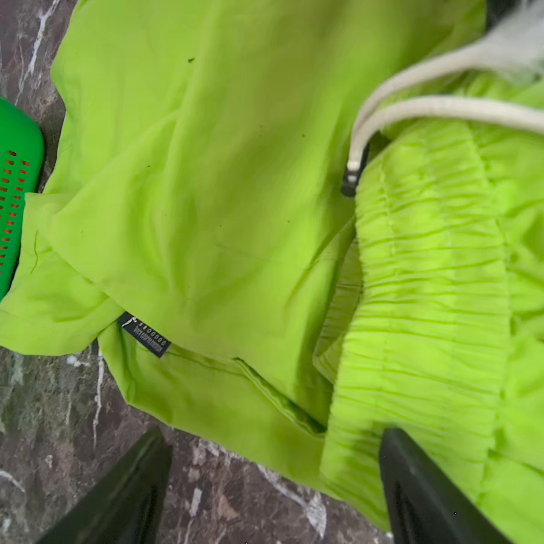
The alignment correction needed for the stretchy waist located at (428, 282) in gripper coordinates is 0.048 m to the right and 0.041 m up.
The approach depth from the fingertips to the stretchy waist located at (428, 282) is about 0.022 m.
